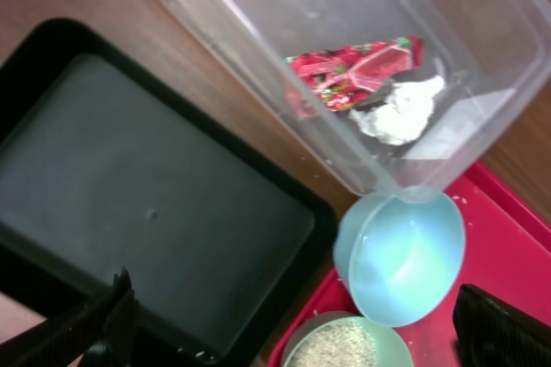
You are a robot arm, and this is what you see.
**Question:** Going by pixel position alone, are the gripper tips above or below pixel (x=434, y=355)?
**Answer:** Above.

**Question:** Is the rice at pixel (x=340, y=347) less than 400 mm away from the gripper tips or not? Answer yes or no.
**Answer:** Yes.

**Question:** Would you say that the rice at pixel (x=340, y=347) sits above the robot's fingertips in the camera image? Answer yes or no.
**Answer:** No.

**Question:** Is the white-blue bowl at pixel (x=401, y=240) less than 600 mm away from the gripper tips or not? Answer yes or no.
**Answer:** Yes.

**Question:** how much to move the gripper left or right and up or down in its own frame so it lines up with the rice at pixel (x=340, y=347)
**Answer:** 40 mm to the right, then 192 mm down.

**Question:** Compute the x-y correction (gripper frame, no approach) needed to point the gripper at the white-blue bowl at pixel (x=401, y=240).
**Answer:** 102 mm to the right, then 118 mm down.

